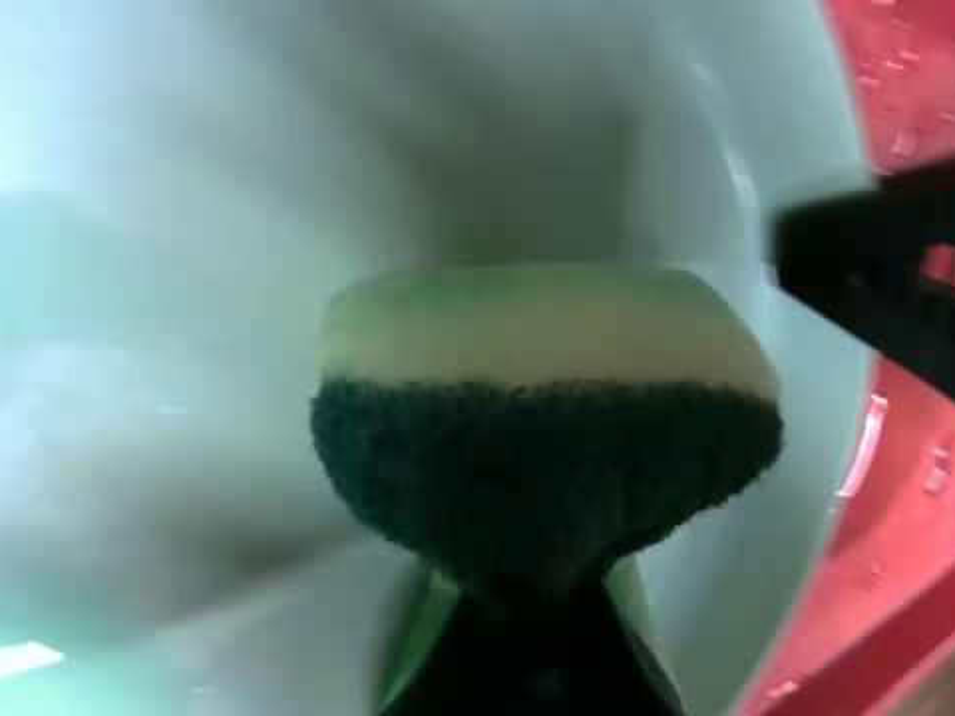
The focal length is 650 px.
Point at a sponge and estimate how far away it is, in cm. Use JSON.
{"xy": [548, 416], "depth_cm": 6.7}
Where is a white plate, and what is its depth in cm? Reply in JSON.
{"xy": [186, 160], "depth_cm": 7.3}
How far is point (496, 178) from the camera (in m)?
0.093
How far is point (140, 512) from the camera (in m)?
0.082
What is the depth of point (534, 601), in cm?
7.1
